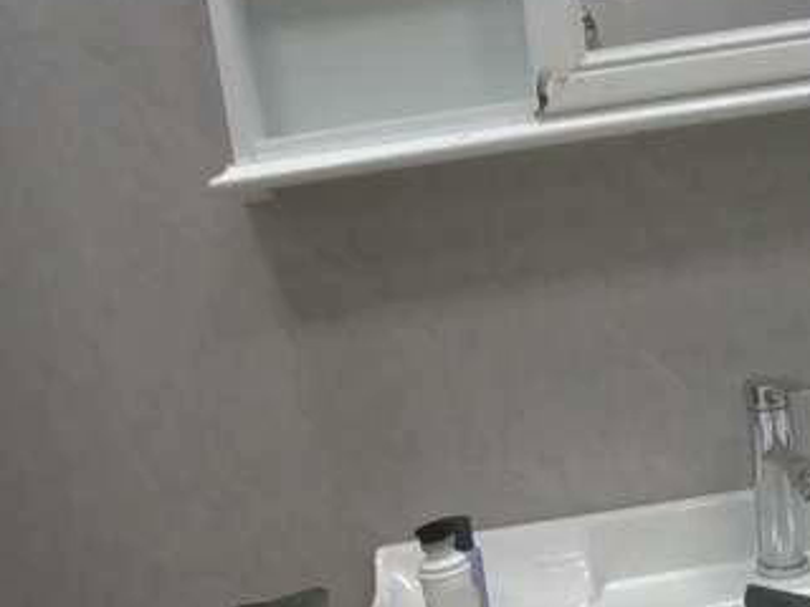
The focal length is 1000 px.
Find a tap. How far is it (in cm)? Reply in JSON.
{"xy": [791, 476], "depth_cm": 86.3}
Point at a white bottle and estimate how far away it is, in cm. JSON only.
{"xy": [446, 570], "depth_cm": 73.2}
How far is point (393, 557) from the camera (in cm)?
101.5
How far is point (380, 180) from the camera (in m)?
0.990
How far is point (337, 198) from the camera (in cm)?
99.2
